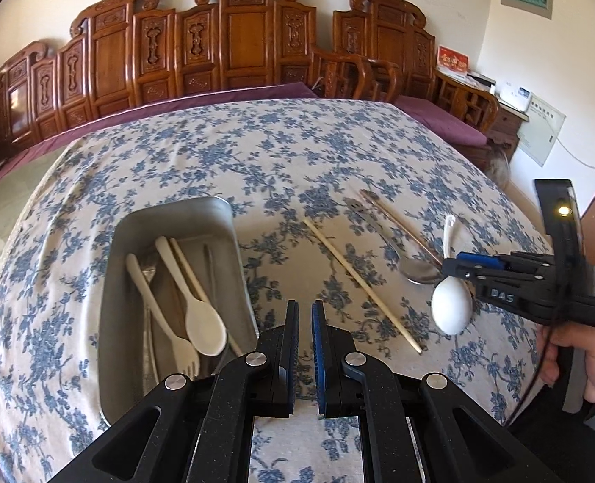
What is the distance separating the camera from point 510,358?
0.622 ft

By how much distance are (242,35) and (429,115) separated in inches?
37.73

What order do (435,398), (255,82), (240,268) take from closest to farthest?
(435,398)
(240,268)
(255,82)

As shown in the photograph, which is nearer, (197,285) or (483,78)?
(197,285)

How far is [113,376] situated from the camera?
0.442 ft

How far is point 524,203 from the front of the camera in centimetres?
129.7

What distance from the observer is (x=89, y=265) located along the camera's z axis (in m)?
0.235

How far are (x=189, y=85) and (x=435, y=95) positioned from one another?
141.9 cm

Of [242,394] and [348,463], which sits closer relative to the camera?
[242,394]

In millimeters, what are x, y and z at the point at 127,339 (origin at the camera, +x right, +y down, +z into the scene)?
(-146, 83, 177)

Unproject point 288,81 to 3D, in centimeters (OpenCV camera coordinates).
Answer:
(-5.1, -81.0, 113.7)

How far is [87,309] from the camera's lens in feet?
0.657

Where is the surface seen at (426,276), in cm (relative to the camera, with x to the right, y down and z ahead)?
(13.6, 3.7, 25.1)

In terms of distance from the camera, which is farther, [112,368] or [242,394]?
[112,368]

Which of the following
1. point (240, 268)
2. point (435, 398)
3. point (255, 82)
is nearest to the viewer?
point (435, 398)

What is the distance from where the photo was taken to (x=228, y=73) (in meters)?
1.036

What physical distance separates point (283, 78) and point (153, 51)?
2.251 feet

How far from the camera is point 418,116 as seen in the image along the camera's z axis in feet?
2.988

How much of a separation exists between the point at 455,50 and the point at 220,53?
152.7 centimetres

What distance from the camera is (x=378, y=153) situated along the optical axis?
449 millimetres

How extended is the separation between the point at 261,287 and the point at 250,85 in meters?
1.197

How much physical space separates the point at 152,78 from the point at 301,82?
2.461ft

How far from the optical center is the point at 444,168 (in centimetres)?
44.9
